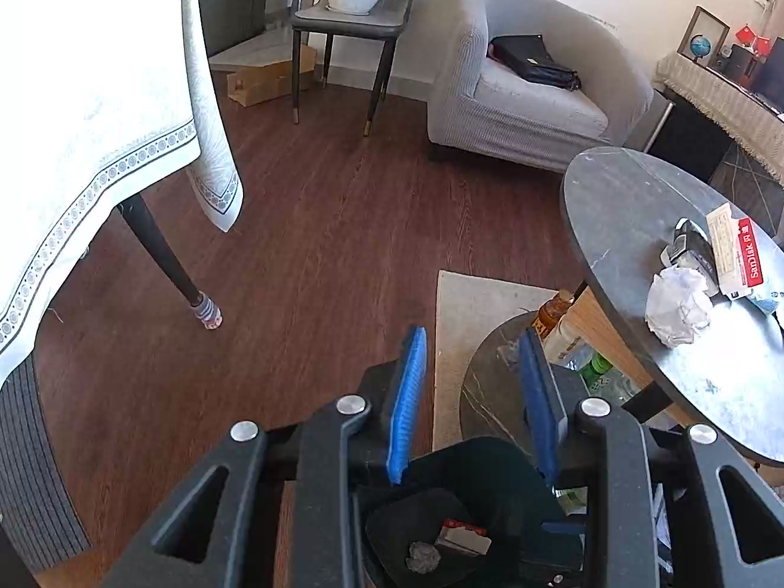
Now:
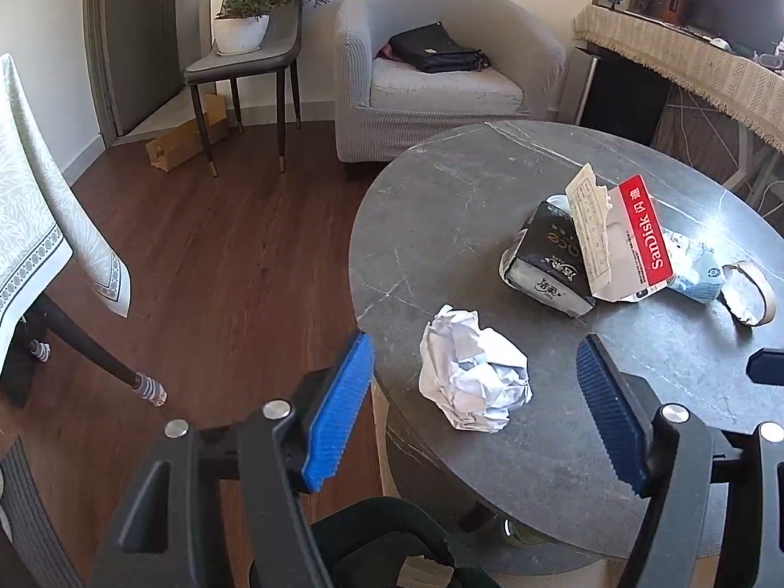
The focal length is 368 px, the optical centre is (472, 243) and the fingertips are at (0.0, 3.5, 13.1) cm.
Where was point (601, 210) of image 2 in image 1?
[732, 234]
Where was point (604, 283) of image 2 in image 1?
[730, 277]
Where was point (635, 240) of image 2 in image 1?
[742, 258]
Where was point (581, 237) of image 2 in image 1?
[716, 247]
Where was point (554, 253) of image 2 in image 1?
[702, 253]
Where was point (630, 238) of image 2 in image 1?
[739, 256]
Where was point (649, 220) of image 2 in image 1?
[752, 247]
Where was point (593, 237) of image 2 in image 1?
[725, 249]
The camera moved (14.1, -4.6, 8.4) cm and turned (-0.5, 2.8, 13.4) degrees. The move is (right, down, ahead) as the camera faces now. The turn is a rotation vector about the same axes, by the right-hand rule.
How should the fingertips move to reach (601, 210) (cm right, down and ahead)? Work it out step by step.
Match in image 1: (732, 234)
Lens distortion: too large to triangulate
Depth by eye: about 19.9 cm
Right of the camera: about 7.3 cm
Down from the camera: about -1.9 cm
From the fingertips = (right, down, depth) - fingertips = (7.3, -1.9, 19.9) - (0.0, 3.5, 13.1) = (7.3, -5.4, 6.8) cm
Between the fingers? no
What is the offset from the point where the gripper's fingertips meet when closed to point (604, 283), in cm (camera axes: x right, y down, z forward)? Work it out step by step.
Match in image 1: (730, 277)
Lens distortion: too large to triangulate
Depth by eye: about 18.8 cm
Right of the camera: about 7.1 cm
Down from the camera: about 2.2 cm
From the fingertips = (right, down, depth) - fingertips = (7.1, 2.2, 18.8) - (0.0, 3.5, 13.1) = (7.1, -1.3, 5.7) cm
Between the fingers? no
